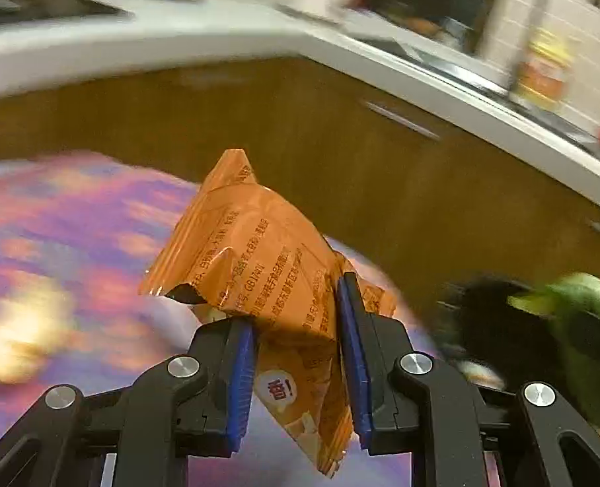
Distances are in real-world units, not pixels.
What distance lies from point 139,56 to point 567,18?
1.171 metres

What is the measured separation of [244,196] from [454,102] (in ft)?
2.189

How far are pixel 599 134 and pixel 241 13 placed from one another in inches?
41.35

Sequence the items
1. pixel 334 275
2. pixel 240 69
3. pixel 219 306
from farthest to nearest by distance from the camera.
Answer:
pixel 240 69 → pixel 334 275 → pixel 219 306

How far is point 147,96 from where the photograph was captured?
0.532 m

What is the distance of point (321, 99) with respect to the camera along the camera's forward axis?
2.663 feet

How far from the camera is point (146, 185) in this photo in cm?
37.1

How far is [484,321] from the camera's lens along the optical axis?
54.5 cm

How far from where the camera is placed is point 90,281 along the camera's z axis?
27.1cm

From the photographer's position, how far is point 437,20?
112.8 cm

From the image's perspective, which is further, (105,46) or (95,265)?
(105,46)

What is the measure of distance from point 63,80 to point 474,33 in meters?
1.160

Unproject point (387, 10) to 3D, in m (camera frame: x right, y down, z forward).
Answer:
(0.303, -0.788, 1.199)

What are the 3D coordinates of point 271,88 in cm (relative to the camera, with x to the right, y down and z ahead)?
(-6.1, -32.2, 80.5)

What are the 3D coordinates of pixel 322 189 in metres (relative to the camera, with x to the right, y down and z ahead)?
(0.050, -0.121, 0.911)

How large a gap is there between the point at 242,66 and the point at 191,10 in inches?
6.13

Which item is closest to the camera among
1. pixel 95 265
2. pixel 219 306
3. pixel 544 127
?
pixel 219 306

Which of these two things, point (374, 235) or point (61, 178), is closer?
point (61, 178)

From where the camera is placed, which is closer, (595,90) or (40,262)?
(40,262)

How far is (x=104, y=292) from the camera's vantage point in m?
0.268

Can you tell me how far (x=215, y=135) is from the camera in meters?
0.737

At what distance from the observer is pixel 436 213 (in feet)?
2.604

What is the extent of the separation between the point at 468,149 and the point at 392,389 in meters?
0.721
